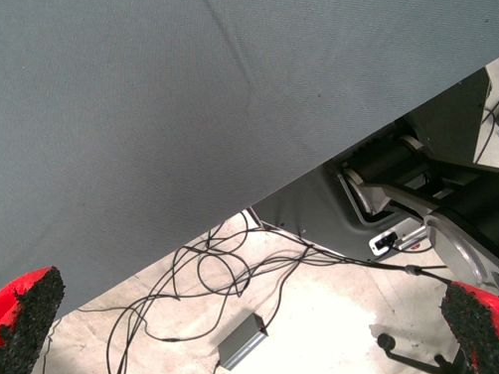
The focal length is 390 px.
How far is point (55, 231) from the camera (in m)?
0.245
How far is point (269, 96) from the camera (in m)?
0.230
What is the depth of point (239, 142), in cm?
23.9
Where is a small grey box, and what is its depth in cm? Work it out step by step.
Position in the image: (242, 341)
Opposite edges: (217, 365), (263, 319)
Size in pixels = sqrt((263 - 217)**2 + (365 - 319)**2) = 65 px
Actual size ~ 25.2 cm
Distance from the camera = focal length * actual size / size in pixels = 390 * 25.2 / 65 = 151.2 cm
